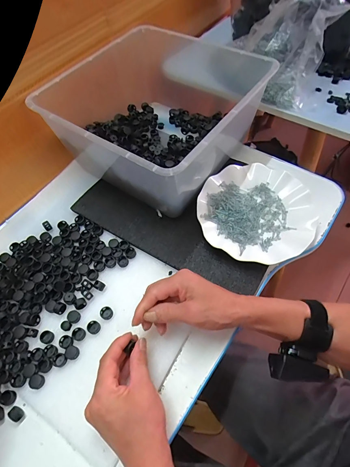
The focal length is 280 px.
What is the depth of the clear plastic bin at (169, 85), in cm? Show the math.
Edges: (52, 79), (216, 172)
Actual size: about 33.2 cm
Apparent size = sqrt((216 - 52)^2 + (172 - 79)^2) = 189 px
Distance = focal length * actual size / apparent size = 280 * 33.2 / 189 = 49.2 cm
